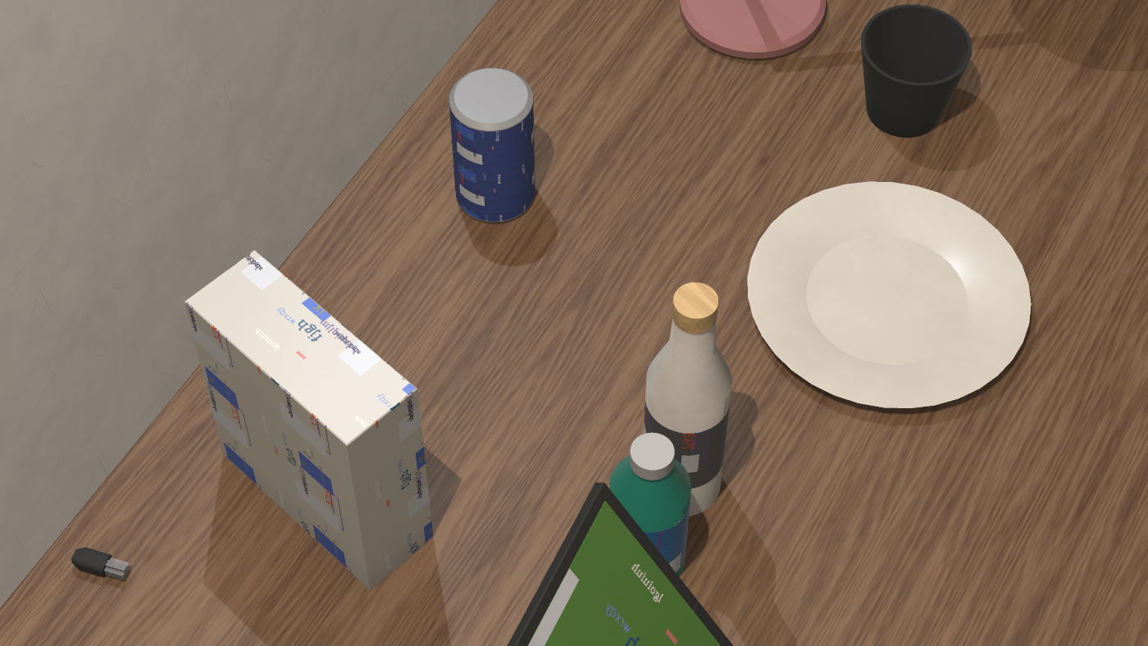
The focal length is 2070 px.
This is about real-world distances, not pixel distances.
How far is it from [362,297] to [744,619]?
41.0 cm

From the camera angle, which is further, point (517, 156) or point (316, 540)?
point (517, 156)

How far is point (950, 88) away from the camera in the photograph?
170.6 cm

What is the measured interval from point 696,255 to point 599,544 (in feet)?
1.28

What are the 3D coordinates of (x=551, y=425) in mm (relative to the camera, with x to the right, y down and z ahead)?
(-17, 78, 1588)

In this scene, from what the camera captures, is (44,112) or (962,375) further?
(44,112)

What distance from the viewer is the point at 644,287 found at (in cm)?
166.5

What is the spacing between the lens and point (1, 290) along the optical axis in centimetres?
197.2

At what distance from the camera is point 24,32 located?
1.83 m

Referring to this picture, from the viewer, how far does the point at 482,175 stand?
1.65m

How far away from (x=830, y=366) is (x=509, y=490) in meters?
0.27

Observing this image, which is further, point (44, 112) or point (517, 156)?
point (44, 112)

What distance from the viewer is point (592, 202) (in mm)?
1716

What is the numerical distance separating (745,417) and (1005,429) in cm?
19.9

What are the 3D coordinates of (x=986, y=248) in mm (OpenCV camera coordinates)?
(334, -60, 1673)

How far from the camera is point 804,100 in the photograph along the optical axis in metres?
1.78

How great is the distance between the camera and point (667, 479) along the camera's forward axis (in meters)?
1.41
